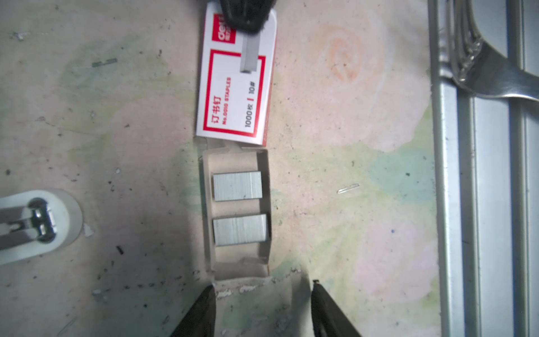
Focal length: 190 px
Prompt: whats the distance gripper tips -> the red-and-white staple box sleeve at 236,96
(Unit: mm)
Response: 89 mm

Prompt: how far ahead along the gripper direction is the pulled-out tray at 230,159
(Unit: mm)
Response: 30 mm

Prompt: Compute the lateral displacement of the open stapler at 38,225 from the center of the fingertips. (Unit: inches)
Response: 3.8 in to the left

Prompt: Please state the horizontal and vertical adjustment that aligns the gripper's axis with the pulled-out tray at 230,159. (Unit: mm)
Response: 15 mm to the left / 55 mm up

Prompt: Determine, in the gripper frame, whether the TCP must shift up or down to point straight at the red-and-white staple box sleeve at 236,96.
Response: up

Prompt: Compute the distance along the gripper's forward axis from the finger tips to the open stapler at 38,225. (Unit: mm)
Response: 6 mm

